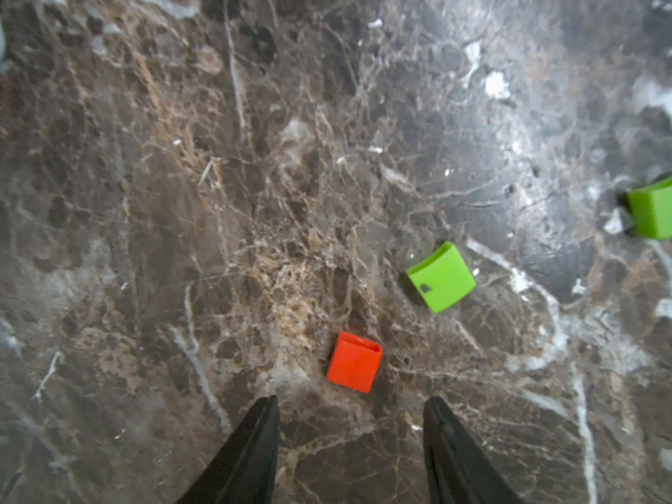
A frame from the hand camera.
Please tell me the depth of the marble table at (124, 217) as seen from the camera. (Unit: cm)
The depth is 10.8 centimeters.
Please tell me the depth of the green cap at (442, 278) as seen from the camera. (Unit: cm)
The depth is 9.6 centimeters.
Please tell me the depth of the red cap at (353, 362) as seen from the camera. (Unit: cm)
The depth is 10.6 centimeters.
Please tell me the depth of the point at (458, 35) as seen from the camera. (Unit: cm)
The depth is 9.1 centimeters.
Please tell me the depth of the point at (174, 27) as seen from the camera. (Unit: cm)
The depth is 9.7 centimeters.
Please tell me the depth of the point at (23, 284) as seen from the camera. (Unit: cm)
The depth is 11.5 centimeters.
